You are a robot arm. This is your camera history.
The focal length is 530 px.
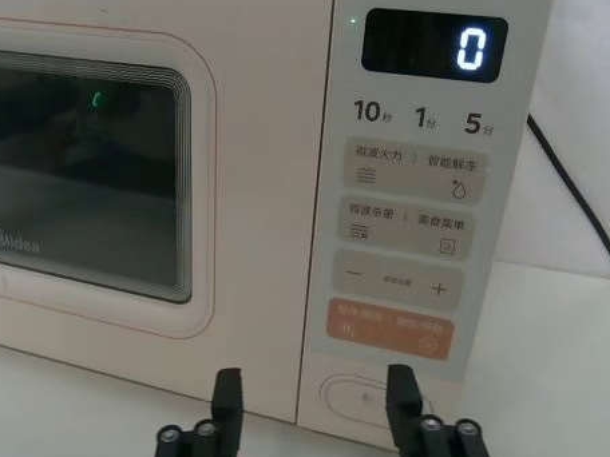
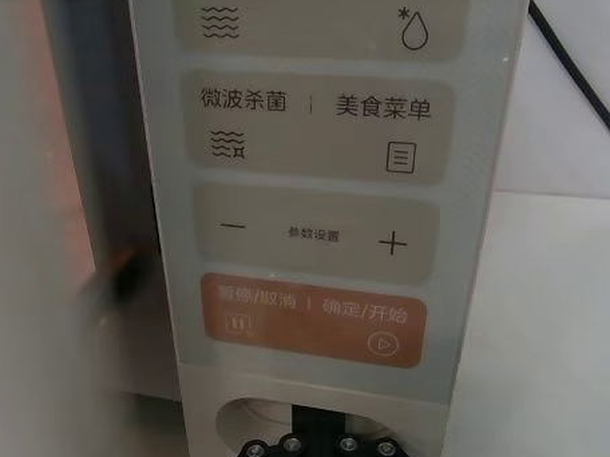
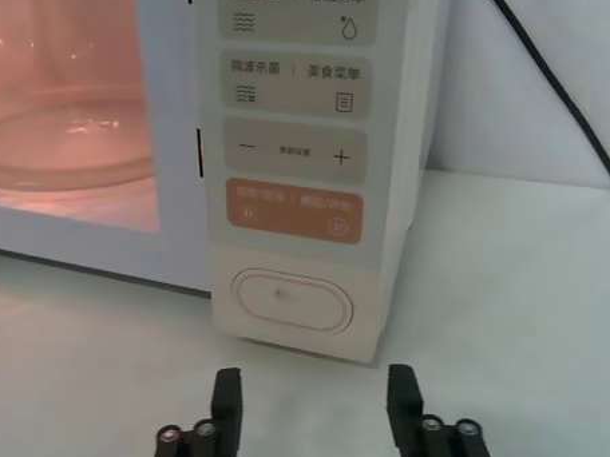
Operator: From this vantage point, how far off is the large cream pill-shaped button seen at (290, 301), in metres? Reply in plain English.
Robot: Around 0.24m.
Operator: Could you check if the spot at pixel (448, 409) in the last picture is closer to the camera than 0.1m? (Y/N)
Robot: N.
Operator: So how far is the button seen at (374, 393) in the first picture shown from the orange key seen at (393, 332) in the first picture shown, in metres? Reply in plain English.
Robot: The distance is about 0.04m.
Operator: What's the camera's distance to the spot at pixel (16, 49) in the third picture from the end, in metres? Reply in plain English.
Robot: It's 0.25m away.
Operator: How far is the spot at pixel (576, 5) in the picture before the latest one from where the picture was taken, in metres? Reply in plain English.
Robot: Estimated at 0.35m.
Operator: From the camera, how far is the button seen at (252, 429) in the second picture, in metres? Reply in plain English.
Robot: Roughly 0.17m from the viewpoint.
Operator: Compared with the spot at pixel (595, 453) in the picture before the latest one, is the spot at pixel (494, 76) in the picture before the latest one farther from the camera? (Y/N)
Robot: N.
